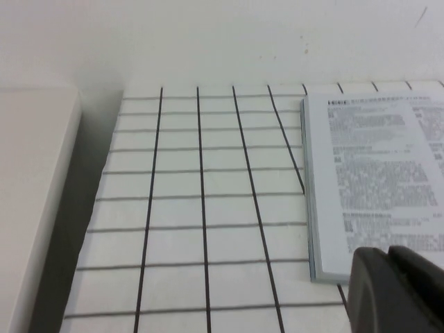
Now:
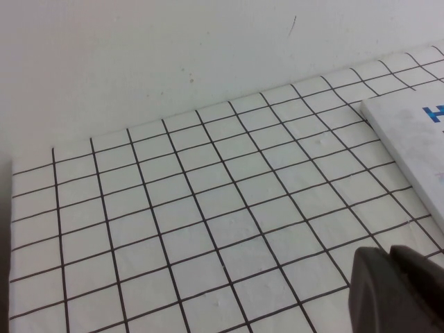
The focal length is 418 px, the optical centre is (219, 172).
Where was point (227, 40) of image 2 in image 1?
[353, 16]
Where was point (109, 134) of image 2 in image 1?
[216, 88]
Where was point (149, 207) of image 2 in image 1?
[243, 148]
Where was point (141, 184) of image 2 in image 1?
[239, 129]
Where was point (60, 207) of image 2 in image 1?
[160, 131]
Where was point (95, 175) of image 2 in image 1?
[196, 115]
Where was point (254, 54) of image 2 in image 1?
[376, 38]
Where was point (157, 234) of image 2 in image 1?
[247, 169]
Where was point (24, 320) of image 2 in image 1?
[110, 203]
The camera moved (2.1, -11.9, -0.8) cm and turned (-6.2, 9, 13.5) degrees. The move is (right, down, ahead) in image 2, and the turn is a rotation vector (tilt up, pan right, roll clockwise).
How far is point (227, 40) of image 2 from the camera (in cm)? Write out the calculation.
Match in image 1: (353, 16)
Lens distortion: small
Corrected for the turn = (353, 16) rotated by (6.2, -9, -13.5) degrees = (243, -52)
Shift in y = -52 − 40 = -92 px
Pixels from centre = -52 − 172 = -224 px
Depth = (focal length × move down − pixels from centre × move ahead) ÷ shift = (418 × (-11.9) − (-224) × (-0.8)) ÷ (-92) = (-4974.2 − 179.2) ÷ (-92) = -5153.4 ÷ (-92) = 56.0 cm
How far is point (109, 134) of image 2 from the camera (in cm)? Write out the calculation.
Match in image 1: (216, 88)
Lens distortion: small
Corrected for the turn = (216, 88) rotated by (6.2, -9, -13.5) degrees = (123, 49)
Shift in y = 49 − 134 = -85 px
Pixels from centre = 49 − 172 = -123 px
Depth = (focal length × move down − pixels from centre × move ahead) ÷ shift = (418 × (-11.9) − (-123) × (-0.8)) ÷ (-85) = (-4974.2 − 98.4) ÷ (-85) = -5072.6 ÷ (-85) = 59.7 cm
